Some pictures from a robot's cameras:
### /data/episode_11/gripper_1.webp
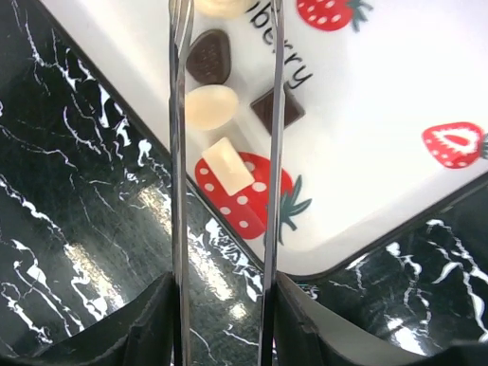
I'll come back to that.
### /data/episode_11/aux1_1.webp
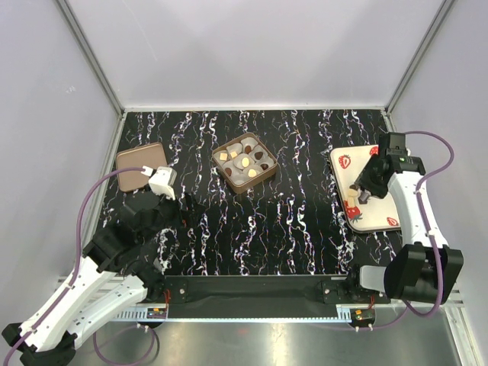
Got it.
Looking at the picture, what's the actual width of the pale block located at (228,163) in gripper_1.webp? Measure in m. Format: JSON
{"estimate_m": 0.021}
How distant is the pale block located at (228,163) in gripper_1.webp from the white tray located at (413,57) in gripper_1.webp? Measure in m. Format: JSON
{"estimate_m": 0.132}
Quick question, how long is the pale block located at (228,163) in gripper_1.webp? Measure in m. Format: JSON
{"estimate_m": 0.036}
